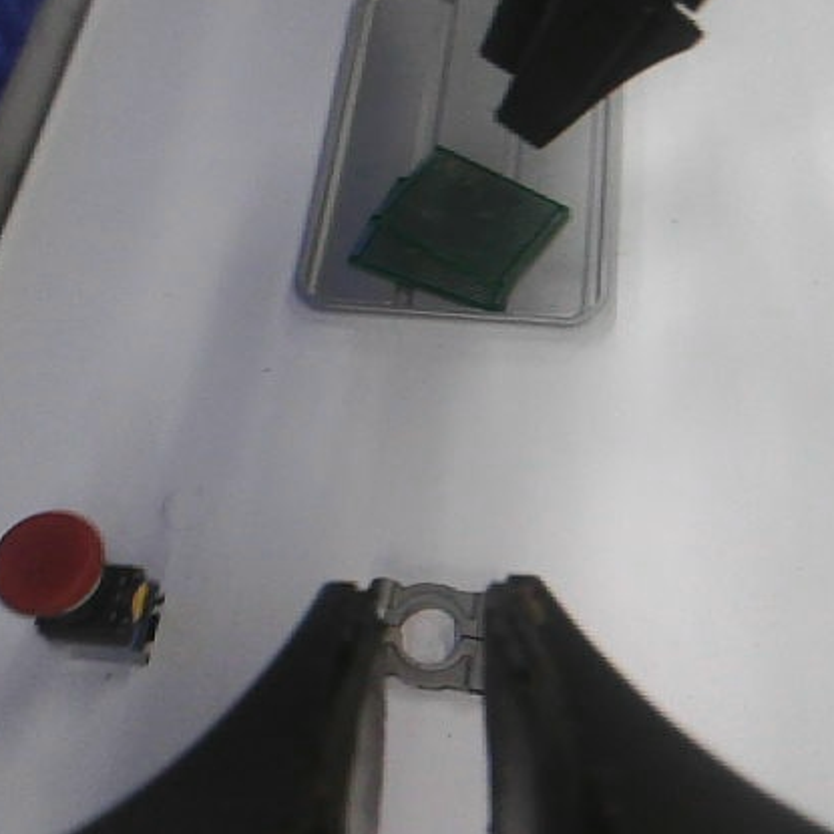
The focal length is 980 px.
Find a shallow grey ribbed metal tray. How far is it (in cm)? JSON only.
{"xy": [419, 91], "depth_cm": 53.2}
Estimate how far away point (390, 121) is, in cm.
52.3
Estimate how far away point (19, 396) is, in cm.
45.7
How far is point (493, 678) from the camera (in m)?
0.113
